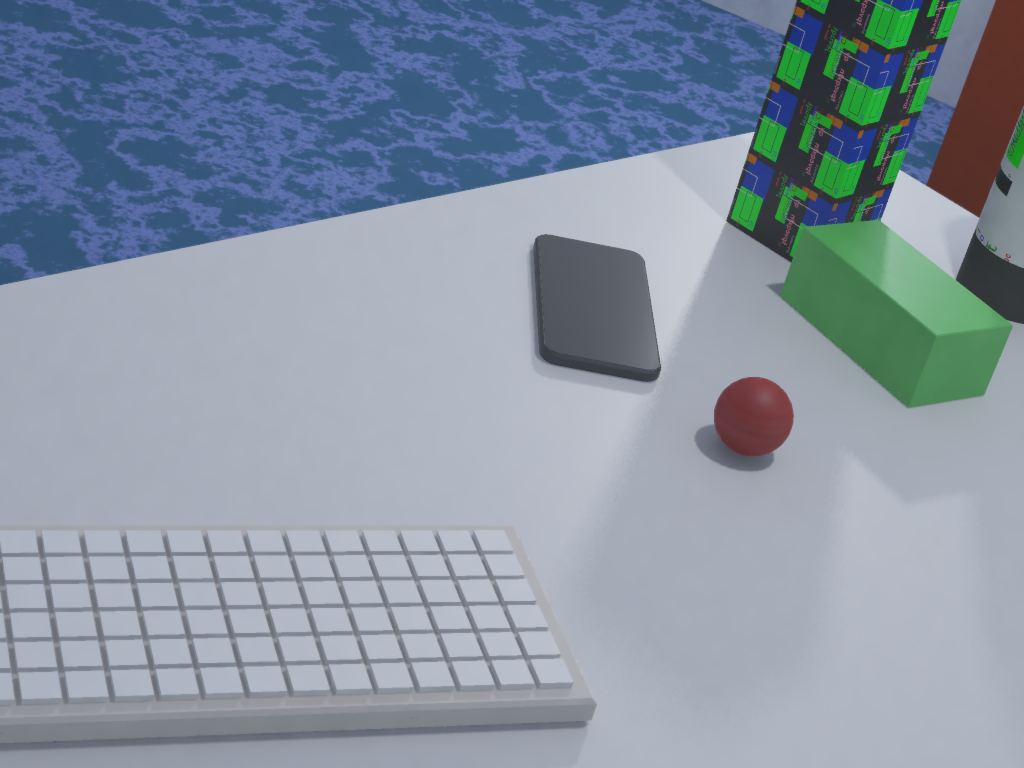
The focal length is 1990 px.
<question>Estimate the real-world distance between the ball at (753,416) and the phone at (594,308).
(1) 156 millimetres (2) 79 millimetres (3) 311 millimetres</question>
<answer>1</answer>
<question>Give me the depth of the phone at (594,308).
(1) 1216 millimetres (2) 255 millimetres (3) 557 millimetres</question>
<answer>1</answer>
<question>Determine the additional camera distance of the point at (191,163) over the point at (668,625).
(1) 1111 millimetres (2) 1776 millimetres</question>
<answer>2</answer>
<question>From the box at (895,312), how far is the point at (285,661)?
(1) 509 millimetres (2) 4459 millimetres (3) 2164 millimetres (4) 1050 millimetres</question>
<answer>1</answer>
